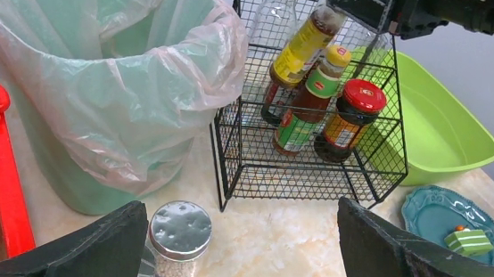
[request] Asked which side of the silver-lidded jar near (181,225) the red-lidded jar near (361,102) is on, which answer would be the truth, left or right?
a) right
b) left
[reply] a) right
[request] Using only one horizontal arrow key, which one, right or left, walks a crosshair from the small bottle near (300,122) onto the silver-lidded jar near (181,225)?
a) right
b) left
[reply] b) left
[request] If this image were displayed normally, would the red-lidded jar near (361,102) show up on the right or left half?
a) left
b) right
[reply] b) right
